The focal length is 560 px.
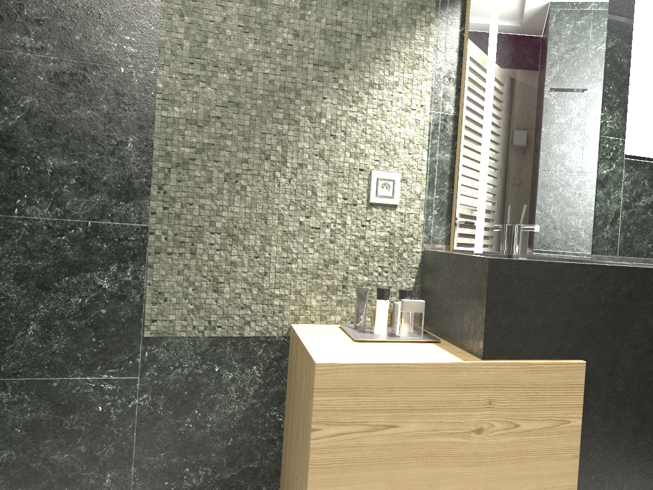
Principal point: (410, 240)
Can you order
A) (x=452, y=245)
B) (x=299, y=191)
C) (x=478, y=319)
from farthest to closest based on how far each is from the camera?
(x=452, y=245) > (x=299, y=191) > (x=478, y=319)

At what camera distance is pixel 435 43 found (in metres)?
2.33

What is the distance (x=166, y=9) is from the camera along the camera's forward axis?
2.00m

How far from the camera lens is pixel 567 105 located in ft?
8.13

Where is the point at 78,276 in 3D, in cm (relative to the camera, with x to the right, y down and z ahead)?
(-116, 12, 194)

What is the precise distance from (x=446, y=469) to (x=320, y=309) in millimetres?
808

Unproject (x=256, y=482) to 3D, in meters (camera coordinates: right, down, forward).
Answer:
(-0.59, 0.93, 2.15)

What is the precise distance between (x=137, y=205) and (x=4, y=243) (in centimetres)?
43

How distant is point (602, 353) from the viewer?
189cm

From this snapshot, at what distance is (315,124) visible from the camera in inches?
85.9

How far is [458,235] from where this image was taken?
7.65ft

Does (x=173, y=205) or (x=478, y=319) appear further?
(x=173, y=205)

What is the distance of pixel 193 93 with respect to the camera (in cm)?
204

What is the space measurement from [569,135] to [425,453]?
153 centimetres

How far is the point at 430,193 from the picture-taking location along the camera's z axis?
2338 millimetres

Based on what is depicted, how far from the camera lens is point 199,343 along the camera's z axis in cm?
207

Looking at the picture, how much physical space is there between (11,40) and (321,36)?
1044mm

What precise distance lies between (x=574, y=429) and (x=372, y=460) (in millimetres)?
685

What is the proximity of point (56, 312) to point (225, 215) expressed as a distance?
651 millimetres

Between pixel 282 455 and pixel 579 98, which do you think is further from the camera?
pixel 579 98

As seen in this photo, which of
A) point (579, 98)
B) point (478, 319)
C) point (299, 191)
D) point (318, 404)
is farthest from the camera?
point (579, 98)

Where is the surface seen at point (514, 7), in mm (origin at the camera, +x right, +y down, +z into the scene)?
(447, -999, 2384)

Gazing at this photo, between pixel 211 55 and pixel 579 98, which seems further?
pixel 579 98
